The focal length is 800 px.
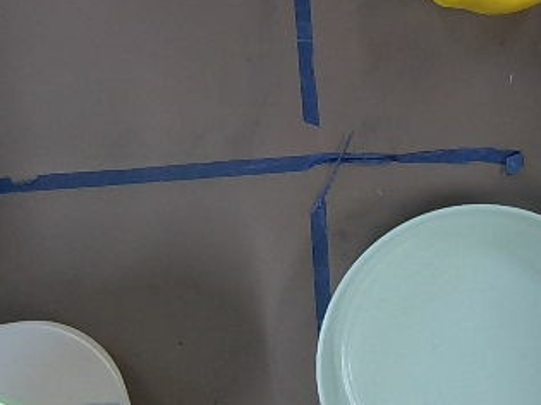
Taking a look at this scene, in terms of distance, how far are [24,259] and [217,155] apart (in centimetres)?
13.8

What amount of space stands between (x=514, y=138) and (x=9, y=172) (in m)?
0.319

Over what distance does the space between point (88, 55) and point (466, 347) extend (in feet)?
0.985

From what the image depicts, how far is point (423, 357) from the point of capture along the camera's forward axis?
0.512 meters

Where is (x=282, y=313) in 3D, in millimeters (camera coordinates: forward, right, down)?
(518, 8, 70)

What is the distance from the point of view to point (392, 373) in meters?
0.513

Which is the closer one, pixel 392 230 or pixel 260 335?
pixel 392 230

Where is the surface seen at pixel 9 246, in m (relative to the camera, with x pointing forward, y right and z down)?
(0.514, -0.164, 0.027)

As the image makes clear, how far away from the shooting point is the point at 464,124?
0.499m

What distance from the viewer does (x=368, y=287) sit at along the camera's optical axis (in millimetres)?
501

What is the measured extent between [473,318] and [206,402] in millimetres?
178

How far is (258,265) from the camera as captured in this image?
1.686 ft

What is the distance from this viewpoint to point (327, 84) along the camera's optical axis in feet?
1.631

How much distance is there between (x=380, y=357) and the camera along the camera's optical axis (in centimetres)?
51.1

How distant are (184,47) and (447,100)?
169 millimetres

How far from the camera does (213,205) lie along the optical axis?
509mm

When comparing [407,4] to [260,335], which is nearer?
[407,4]

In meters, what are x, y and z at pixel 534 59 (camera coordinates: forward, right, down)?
(0.493, 0.167, -0.090)

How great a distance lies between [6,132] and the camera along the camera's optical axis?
504 mm

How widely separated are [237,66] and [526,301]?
235 millimetres
